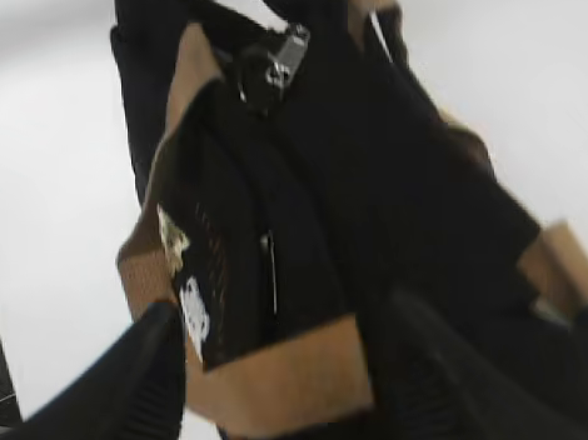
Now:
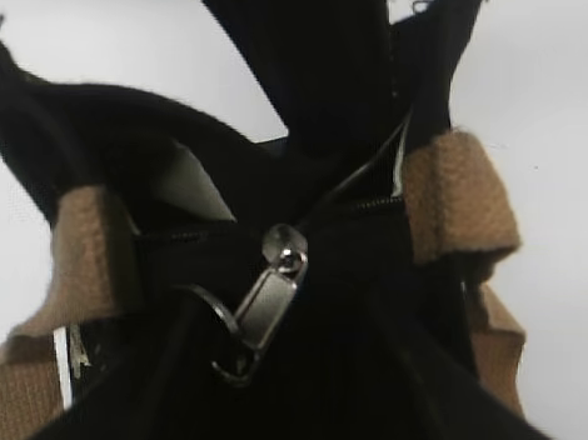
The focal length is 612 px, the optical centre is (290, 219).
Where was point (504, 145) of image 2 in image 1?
[444, 48]
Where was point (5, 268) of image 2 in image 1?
[93, 249]
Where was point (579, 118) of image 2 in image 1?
[496, 10]
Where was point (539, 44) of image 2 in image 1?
out of view
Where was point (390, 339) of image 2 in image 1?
on the gripper
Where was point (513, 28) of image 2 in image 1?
out of view
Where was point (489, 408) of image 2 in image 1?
on the gripper
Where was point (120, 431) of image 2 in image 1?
on the gripper
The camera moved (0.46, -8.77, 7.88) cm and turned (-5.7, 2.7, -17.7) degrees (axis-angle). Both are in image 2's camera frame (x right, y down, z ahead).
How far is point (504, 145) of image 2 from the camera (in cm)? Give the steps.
Match in image 1: (444, 48)
Lens distortion: small
Corrected for the turn = (444, 48) rotated by (5.7, -2.7, 17.7) degrees = (473, 36)
Shift in y = 36 - 145 = -109 px
Pixels from centre = 36 - 219 = -183 px
Depth = (focal length × move down - pixels from centre × move ahead) / shift = (612 × (-8.77) - (-183) × 7.88) / (-109) = (-5367.24 - (-1442.04)) / (-109) = -3925.2 / (-109) = 36.0 cm
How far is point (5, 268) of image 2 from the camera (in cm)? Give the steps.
Match in image 1: (93, 249)
Lens distortion: small
Corrected for the turn = (93, 249) rotated by (5.7, -2.7, 17.7) degrees = (70, 122)
Shift in y = 122 - 268 = -146 px
Pixels from centre = 122 - 219 = -97 px
Depth = (focal length × move down - pixels from centre × move ahead) / shift = (612 × (-8.77) - (-97) × 7.88) / (-146) = (-5367.24 - (-764.36)) / (-146) = -4602.88 / (-146) = 31.5 cm
